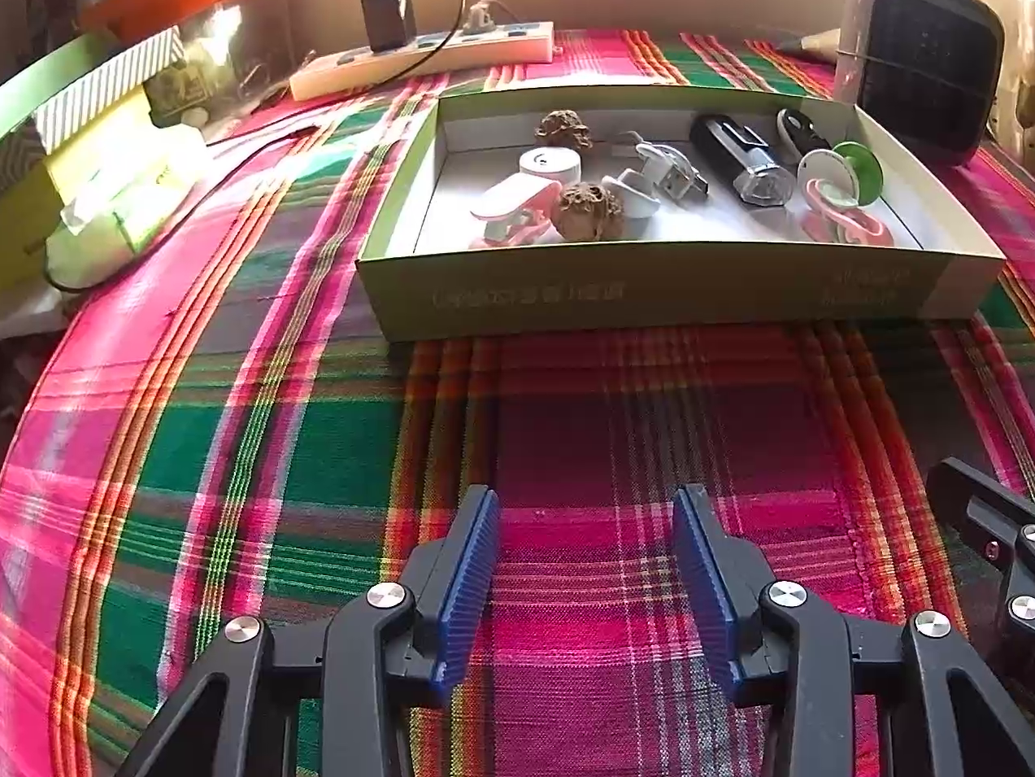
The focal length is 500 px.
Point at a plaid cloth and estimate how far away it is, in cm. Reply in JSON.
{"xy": [226, 444], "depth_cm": 14.0}
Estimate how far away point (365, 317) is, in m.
0.174
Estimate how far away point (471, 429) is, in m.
0.144
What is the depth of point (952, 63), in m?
0.209
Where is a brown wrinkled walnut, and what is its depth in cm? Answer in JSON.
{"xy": [587, 213], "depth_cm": 17.3}
